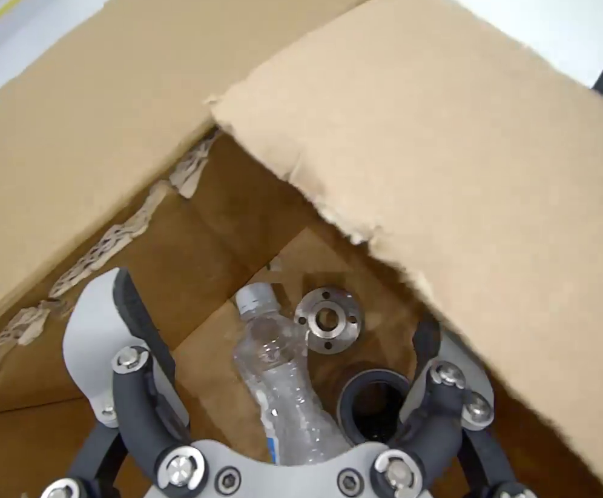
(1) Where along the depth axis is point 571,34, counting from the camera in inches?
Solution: 13.1
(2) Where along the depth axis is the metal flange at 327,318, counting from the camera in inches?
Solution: 9.5
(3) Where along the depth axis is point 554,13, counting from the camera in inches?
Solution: 13.6
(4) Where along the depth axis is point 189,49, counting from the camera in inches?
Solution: 5.6
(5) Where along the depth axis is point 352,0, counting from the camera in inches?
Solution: 5.6
